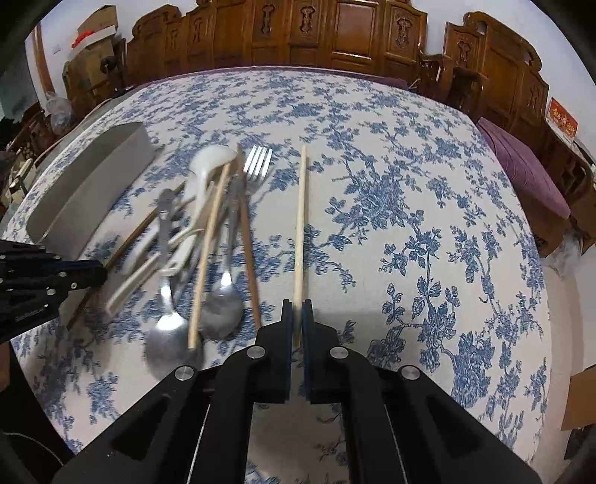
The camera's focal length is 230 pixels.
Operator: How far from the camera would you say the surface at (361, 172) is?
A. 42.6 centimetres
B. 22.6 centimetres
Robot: B
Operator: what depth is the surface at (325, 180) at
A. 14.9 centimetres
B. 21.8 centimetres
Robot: B
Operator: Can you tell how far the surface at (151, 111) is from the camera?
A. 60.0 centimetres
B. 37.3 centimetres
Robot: B
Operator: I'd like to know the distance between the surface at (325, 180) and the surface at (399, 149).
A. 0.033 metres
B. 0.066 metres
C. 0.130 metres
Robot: C
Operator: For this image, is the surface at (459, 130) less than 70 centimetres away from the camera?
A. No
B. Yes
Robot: B
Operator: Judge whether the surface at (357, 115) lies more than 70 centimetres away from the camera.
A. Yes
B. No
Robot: B
